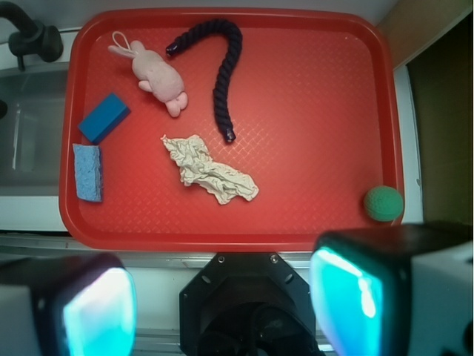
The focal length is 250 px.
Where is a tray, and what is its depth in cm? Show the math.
Position in the image: (222, 237)
Edges: (64, 130), (398, 130)
Span in the image = 398 - 64 = 334 px
Real span ~ 40.7 cm
Distance from the camera = focal length * real span / span in the image = 250 * 40.7 / 334 = 30.5 cm
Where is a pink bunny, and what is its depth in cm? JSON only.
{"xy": [157, 76], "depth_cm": 27.4}
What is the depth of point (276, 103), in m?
0.305
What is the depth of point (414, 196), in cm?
30.0
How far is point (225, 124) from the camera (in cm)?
29.4
